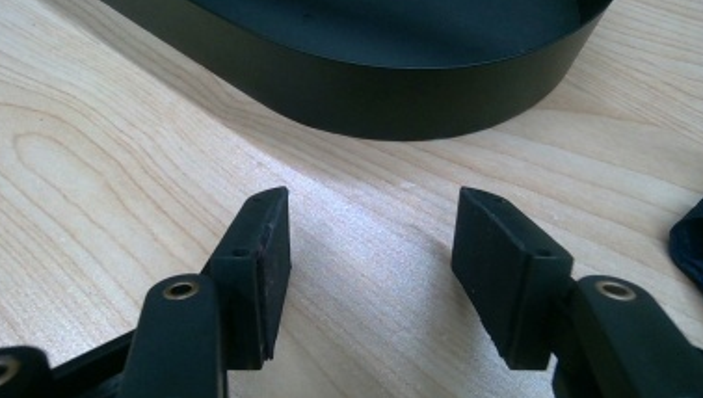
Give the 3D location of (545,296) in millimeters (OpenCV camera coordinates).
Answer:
(32, 16, 68)

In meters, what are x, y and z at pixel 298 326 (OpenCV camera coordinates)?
(-0.013, 0.032, 0.100)

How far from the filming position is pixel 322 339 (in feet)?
0.324

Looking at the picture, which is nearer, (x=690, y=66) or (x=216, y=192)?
(x=216, y=192)

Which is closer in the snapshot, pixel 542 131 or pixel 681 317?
pixel 681 317

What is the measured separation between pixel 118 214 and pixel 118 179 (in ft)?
0.042

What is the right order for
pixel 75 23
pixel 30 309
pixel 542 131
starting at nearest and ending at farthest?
pixel 30 309 < pixel 542 131 < pixel 75 23

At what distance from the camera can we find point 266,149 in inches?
5.04

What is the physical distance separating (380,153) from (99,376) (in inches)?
3.68

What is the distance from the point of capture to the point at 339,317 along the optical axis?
10.2 cm

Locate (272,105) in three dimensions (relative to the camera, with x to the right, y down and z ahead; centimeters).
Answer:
(-2.6, -3.1, 13.4)

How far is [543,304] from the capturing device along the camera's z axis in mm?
68

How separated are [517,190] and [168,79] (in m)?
0.124

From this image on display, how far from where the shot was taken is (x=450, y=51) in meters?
0.150

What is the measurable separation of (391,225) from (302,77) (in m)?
0.049

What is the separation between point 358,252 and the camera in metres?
0.111

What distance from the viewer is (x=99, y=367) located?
5.9cm

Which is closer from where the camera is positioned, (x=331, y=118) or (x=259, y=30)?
(x=331, y=118)

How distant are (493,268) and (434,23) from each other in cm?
11.4

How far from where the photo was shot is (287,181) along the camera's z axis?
12.2 cm

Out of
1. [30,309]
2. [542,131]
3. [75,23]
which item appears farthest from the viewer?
[75,23]

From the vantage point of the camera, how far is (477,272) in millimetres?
84

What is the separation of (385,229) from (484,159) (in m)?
0.041
